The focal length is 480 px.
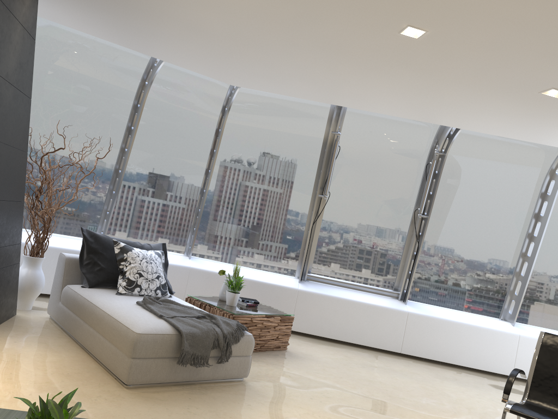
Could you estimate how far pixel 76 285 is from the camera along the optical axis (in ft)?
15.8

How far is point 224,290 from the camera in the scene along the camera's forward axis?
18.7ft

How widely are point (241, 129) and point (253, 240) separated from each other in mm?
1635

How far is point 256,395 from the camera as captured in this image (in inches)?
156

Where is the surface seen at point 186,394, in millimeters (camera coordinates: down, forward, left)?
(1405, 3682, 708)

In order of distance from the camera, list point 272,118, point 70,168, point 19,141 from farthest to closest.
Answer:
point 272,118 > point 70,168 > point 19,141

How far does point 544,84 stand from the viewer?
381cm

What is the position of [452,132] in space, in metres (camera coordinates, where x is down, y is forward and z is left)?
(-1.01, 6.30, -2.26)

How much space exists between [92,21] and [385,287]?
16.9 ft

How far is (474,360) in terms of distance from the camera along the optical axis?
6596 mm

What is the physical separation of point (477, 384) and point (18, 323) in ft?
17.0

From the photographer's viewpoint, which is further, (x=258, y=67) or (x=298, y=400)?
(x=258, y=67)

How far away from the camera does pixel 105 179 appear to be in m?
6.40

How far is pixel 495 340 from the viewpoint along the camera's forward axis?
6601 millimetres

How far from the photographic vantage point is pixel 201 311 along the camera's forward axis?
4392mm

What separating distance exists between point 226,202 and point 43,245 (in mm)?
2570

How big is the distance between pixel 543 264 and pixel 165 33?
591 centimetres

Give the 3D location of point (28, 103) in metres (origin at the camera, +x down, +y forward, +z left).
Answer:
(-0.88, 4.02, 2.08)

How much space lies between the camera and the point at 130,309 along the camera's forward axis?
4.12 m

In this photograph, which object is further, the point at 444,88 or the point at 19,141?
the point at 444,88

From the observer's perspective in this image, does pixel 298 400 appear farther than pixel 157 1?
Yes

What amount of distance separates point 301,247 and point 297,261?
9.7 inches

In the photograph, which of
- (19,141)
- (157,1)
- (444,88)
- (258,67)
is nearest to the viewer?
(157,1)
